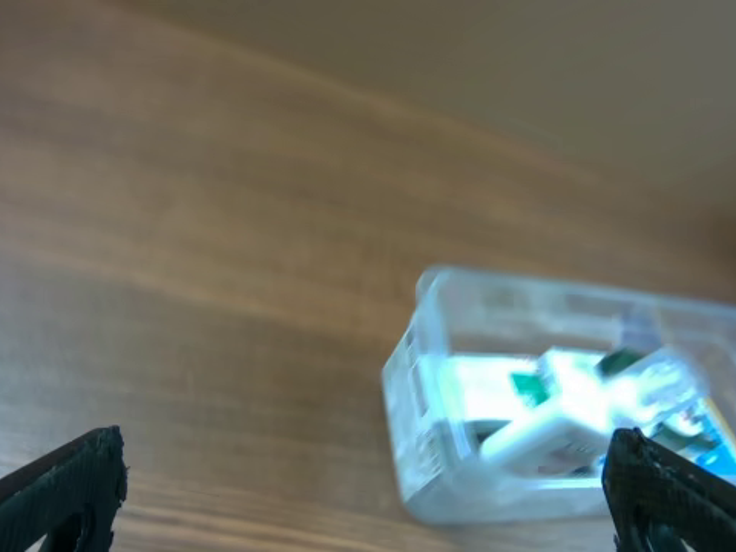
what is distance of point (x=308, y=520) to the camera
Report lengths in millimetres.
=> 277 millimetres
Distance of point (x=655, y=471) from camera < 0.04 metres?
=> no
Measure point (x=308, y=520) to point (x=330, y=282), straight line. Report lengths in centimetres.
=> 17.7 centimetres
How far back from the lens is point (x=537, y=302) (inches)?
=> 13.2 inches
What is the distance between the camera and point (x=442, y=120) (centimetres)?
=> 63.7 centimetres
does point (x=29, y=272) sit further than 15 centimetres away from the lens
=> yes
